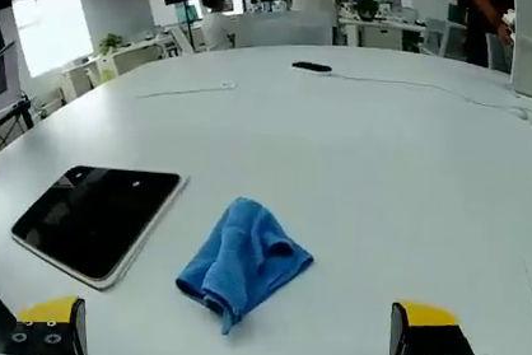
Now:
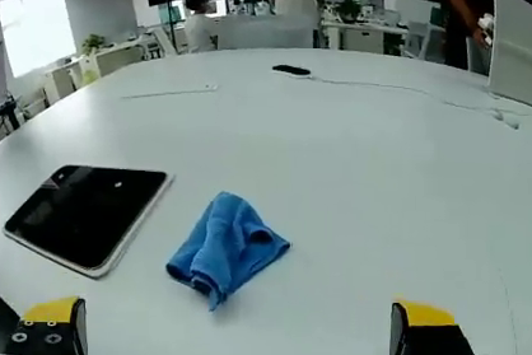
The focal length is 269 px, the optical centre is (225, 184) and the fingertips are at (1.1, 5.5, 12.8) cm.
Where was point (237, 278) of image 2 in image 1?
[254, 296]
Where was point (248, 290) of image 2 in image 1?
[266, 310]
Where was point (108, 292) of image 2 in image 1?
[115, 304]
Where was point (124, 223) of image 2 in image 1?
[134, 230]
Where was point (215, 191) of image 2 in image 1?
[232, 196]
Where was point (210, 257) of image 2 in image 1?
[224, 273]
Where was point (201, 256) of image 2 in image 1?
[214, 271]
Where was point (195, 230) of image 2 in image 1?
[208, 241]
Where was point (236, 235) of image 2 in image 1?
[254, 247]
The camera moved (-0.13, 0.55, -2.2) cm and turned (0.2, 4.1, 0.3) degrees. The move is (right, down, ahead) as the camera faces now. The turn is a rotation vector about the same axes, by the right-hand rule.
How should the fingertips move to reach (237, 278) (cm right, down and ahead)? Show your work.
Match in image 1: (254, 296)
Lens distortion: too large to triangulate
Depth ≈ 19.8 cm
Right of the camera ≈ 0.9 cm
Down from the camera ≈ 7.2 cm
Offset = (right, down, depth) − fingertips = (0.9, 7.2, 19.8) − (1.1, 5.5, 12.8) = (-0.2, 1.7, 7.0) cm
Between the fingers? no
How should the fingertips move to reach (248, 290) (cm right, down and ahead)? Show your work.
Match in image 1: (266, 310)
Lens distortion: too large to triangulate
Depth ≈ 19.4 cm
Right of the camera ≈ 1.8 cm
Down from the camera ≈ 8.2 cm
Offset = (right, down, depth) − fingertips = (1.8, 8.2, 19.4) − (1.1, 5.5, 12.8) = (0.7, 2.7, 6.6) cm
Between the fingers? no
